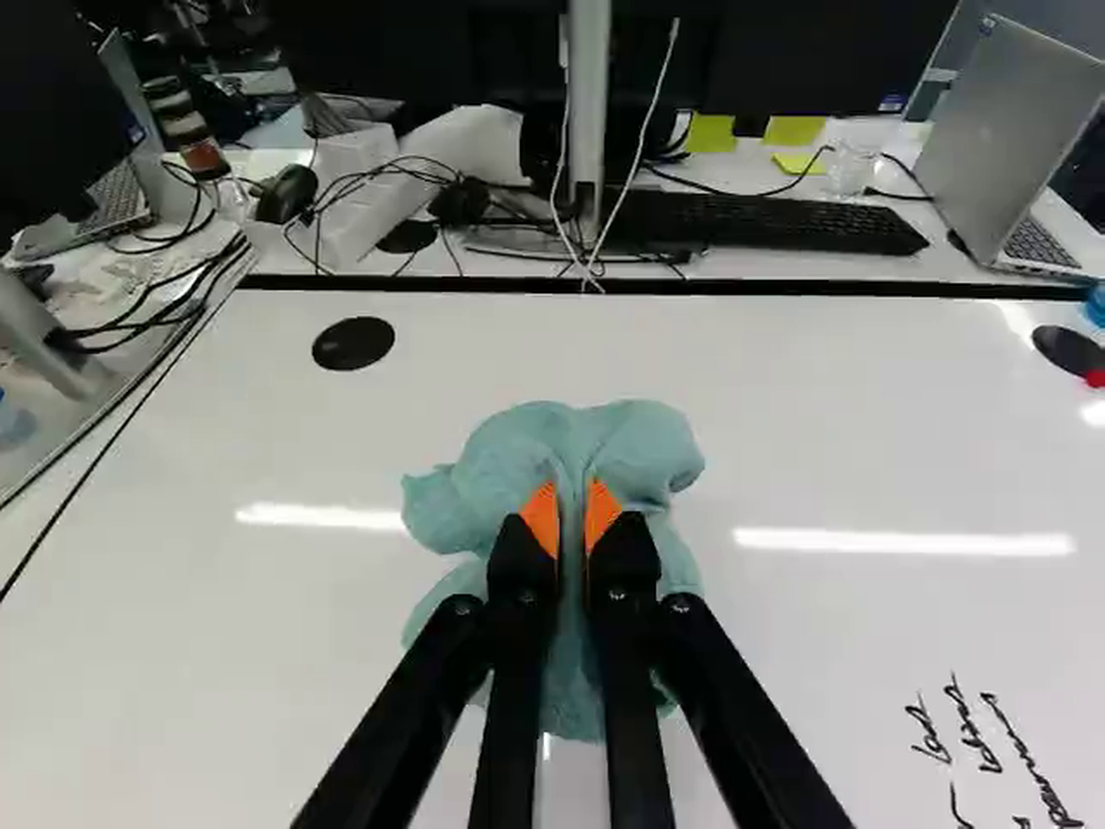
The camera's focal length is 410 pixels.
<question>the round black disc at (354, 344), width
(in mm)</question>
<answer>92 mm.</answer>
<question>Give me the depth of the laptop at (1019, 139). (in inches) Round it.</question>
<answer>19 in.</answer>
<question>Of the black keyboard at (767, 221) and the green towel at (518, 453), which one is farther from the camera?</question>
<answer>The black keyboard.</answer>
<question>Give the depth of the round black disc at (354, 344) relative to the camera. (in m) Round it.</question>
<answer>0.46 m.</answer>
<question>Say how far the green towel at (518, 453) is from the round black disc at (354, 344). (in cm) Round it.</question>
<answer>35 cm.</answer>
